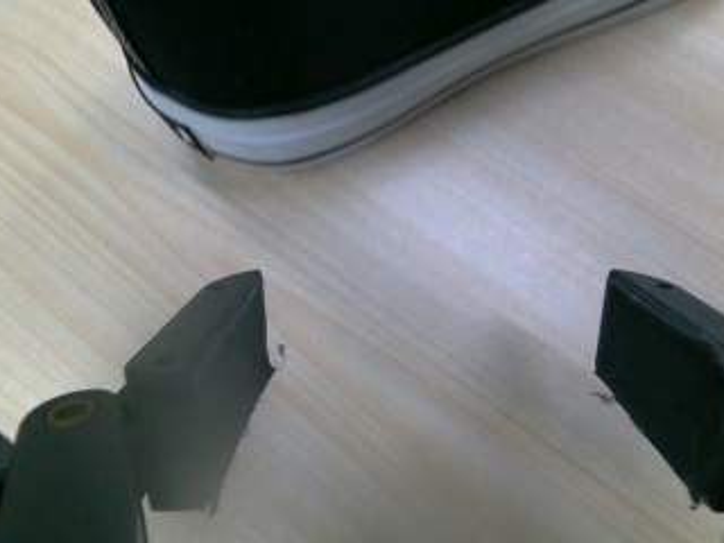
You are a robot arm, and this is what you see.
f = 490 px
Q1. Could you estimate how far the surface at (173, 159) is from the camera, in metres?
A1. 0.146 m

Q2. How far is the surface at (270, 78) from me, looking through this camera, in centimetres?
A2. 10.4 cm

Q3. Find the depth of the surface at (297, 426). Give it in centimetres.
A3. 13.0 cm

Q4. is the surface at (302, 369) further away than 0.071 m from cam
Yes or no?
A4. yes

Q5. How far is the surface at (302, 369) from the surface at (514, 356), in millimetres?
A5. 57 mm

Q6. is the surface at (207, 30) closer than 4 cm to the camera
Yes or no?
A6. no

